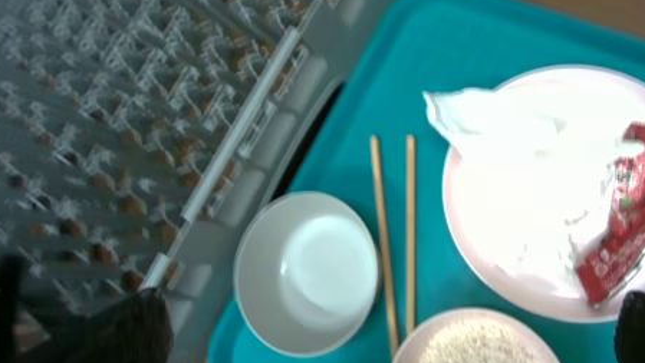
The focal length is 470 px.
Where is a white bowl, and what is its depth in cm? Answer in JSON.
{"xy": [306, 261], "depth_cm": 40.0}
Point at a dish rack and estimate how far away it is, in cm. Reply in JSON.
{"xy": [163, 15], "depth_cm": 51.1}
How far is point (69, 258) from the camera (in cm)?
45.9
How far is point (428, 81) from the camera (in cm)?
41.0
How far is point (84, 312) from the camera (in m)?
0.415
